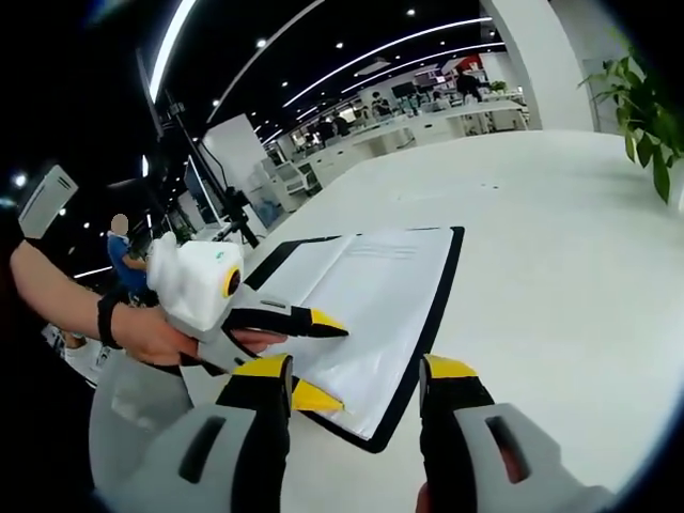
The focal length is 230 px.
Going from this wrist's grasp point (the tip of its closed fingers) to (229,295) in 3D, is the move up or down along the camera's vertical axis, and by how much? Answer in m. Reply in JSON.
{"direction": "up", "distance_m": 0.035}

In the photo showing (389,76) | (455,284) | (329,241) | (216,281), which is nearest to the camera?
(216,281)

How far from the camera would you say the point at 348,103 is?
15.862ft

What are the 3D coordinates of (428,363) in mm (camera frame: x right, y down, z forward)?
(37, 49, 97)

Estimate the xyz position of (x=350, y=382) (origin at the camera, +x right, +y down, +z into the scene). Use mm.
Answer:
(-1, 114, 192)

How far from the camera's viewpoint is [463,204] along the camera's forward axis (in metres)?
0.371

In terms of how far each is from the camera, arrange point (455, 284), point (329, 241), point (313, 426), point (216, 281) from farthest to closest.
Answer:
1. point (329, 241)
2. point (455, 284)
3. point (313, 426)
4. point (216, 281)

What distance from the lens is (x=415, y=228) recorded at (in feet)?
1.245

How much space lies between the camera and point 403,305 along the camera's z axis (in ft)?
0.810

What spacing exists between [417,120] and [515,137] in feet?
6.725

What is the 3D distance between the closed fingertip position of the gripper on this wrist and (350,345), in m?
0.109

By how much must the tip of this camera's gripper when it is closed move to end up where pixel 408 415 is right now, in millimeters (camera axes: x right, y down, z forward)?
(45, 67, 28)

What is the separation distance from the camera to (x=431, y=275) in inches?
10.49

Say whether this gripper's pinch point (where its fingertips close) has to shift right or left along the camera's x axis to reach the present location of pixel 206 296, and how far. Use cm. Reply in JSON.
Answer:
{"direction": "left", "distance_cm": 10.5}

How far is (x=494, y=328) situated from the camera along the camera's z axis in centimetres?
17.7

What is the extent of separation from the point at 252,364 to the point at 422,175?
0.618 meters

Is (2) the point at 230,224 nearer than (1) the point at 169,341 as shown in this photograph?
No

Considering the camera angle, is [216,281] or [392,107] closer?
[216,281]

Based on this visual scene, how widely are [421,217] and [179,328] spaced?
15.75 inches

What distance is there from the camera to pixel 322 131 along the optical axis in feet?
15.207

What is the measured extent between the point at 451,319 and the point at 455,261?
0.091 meters

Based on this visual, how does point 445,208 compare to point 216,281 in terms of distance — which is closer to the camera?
point 216,281

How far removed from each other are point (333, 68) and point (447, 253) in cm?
586.6

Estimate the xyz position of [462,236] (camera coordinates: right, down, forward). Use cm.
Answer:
(16.4, -3.7, 30.3)

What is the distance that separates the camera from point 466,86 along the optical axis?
2710mm

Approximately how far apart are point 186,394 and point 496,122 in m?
5.208

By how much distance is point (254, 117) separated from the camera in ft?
14.670
